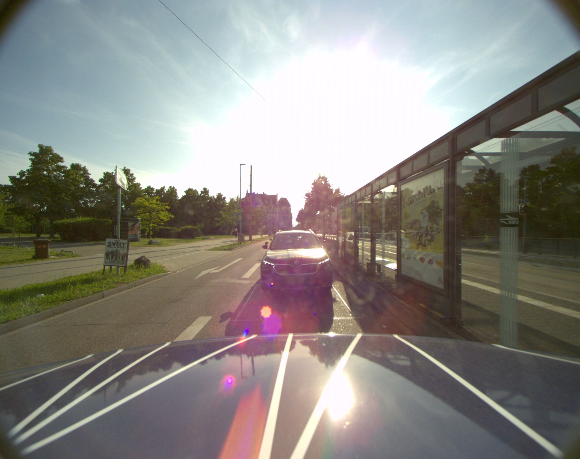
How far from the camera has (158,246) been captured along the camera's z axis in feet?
58.6

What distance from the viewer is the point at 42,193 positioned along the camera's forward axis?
2849 cm

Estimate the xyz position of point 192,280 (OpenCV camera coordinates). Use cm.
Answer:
(-340, 169, 704)

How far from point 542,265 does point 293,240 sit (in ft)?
38.0

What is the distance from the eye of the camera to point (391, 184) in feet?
13.9

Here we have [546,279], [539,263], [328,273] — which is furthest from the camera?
[539,263]

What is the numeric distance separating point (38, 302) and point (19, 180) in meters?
41.5

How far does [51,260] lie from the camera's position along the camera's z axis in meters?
9.59

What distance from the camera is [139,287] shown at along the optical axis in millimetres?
6129

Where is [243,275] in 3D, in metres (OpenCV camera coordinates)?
(-1.81, 1.66, 7.81)

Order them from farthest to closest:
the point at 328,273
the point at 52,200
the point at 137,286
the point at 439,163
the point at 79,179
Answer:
the point at 79,179, the point at 52,200, the point at 137,286, the point at 328,273, the point at 439,163

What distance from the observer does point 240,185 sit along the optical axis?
865 inches

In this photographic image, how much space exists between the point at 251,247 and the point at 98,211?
113 feet

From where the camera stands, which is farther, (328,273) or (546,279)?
(546,279)

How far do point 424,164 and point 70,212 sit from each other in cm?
4783

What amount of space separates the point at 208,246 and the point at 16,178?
32.6 meters

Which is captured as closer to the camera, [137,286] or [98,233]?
[137,286]

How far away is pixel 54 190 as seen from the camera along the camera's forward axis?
2948 centimetres

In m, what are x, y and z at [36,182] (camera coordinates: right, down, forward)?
(-38.84, -7.57, 31.09)

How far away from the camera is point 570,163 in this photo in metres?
2.83

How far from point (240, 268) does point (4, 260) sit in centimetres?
1149

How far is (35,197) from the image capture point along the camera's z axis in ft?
89.7

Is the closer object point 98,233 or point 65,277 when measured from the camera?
point 65,277
